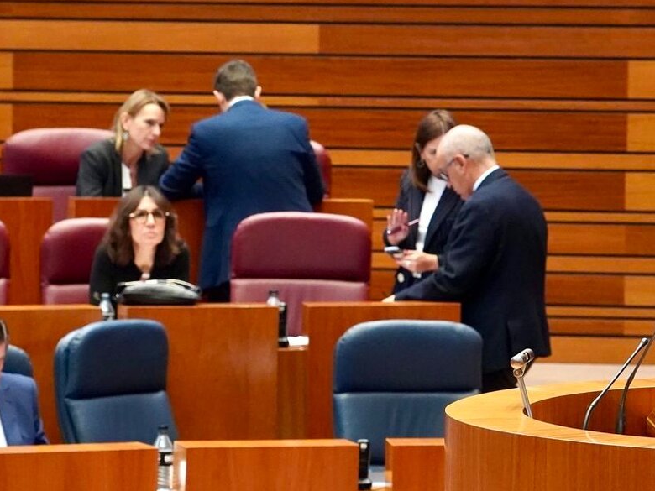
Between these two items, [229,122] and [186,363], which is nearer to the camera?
[186,363]

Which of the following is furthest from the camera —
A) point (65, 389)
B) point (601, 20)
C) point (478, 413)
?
point (601, 20)

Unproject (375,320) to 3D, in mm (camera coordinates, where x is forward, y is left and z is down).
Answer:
(8991, -142, 219)

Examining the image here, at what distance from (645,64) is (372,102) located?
127 cm

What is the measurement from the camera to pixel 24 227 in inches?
437

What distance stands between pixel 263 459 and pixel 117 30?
770 cm

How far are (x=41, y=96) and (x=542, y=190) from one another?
2367mm

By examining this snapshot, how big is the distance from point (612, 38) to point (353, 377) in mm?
5626

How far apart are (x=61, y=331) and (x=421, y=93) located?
541cm

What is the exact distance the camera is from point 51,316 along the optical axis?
28.4 feet

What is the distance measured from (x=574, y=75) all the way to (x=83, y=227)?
4105 mm

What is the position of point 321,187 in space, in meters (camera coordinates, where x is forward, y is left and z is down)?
(11.43, 0.02, -0.22)

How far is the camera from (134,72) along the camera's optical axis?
14.1m

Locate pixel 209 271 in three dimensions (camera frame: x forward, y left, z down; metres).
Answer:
(10.93, 0.42, 0.09)

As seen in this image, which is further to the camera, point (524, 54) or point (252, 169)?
point (524, 54)

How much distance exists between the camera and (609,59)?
1368 cm

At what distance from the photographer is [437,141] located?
33.6 feet

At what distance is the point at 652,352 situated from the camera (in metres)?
13.8

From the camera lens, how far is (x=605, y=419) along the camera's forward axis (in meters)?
4.84

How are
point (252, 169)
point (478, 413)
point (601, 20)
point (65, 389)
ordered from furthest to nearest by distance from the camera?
point (601, 20), point (252, 169), point (65, 389), point (478, 413)

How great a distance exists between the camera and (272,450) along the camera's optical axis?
656 cm

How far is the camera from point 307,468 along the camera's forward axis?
6634 mm
